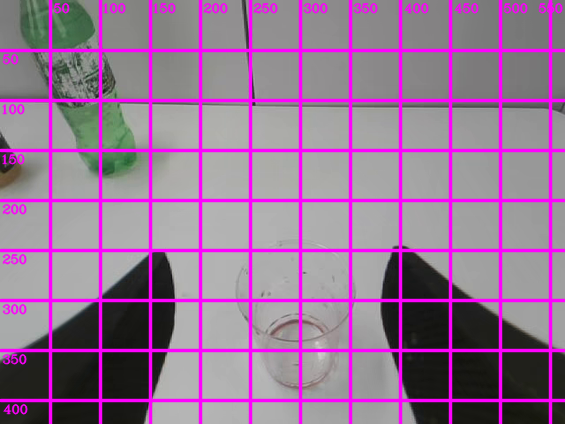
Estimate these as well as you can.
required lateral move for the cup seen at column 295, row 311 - right
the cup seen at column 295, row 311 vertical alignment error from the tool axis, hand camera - down by 15.8 centimeters
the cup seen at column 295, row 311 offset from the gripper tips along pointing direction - 18.2 centimeters
